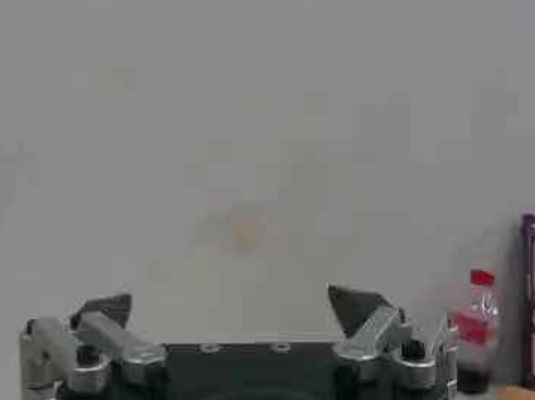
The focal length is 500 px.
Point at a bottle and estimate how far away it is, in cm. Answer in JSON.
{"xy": [474, 318], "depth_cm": 63.3}
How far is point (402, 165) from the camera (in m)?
0.682
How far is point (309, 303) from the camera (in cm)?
68.1
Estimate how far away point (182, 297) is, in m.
0.667
